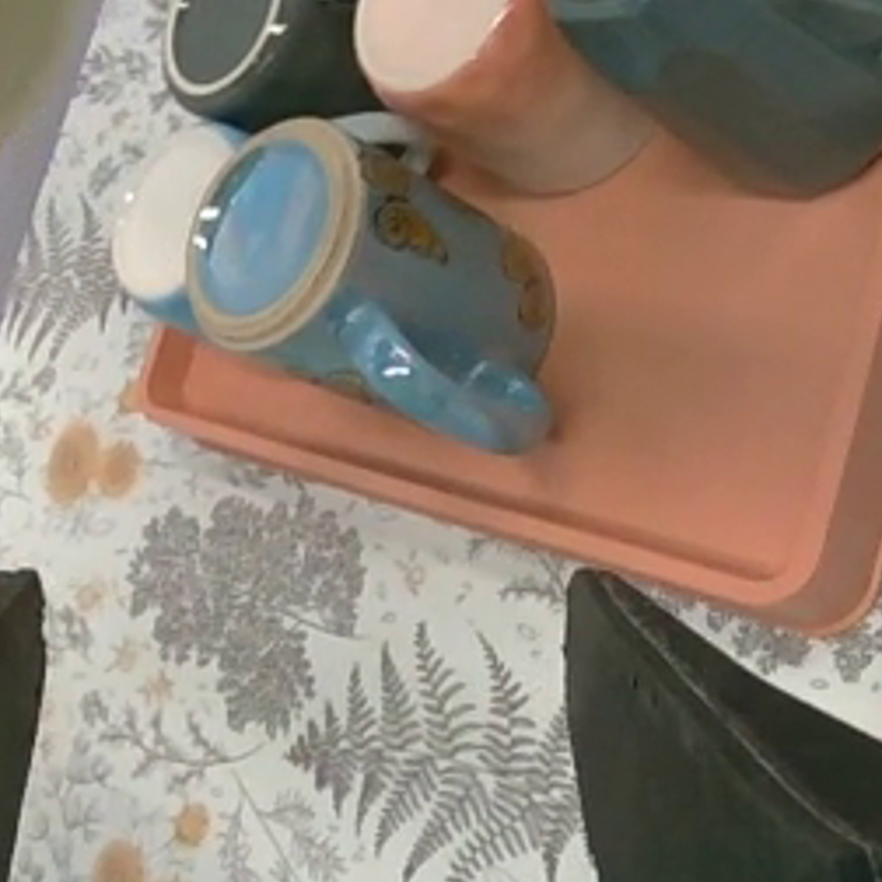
Question: What is the depth value of the tray? No need to be exact.
Answer: 46 centimeters

Question: Does the light blue mug at (337, 271) measure less than 4.3 centimeters from side to side? (yes/no)
Answer: no

Question: Work out how long the light blue mug at (337, 271) is. No need to be exact.
Answer: 14 centimeters

Question: At what distance from the camera does the light blue mug at (337, 271) appear? No need to be exact.
Answer: 44 centimeters

